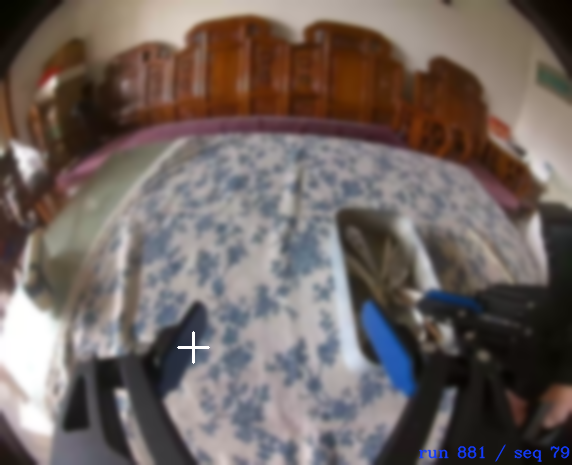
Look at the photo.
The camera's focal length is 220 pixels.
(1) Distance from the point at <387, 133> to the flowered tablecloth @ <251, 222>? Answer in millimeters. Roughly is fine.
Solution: ~1081 mm
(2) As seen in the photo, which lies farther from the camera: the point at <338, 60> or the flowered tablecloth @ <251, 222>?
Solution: The point at <338, 60> is further.
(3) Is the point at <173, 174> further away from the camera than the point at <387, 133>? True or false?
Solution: False.
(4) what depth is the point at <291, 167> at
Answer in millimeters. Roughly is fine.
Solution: I'd estimate 464 mm.
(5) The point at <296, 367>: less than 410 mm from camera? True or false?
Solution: True.
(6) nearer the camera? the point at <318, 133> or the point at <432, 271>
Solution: That's the point at <432, 271>.
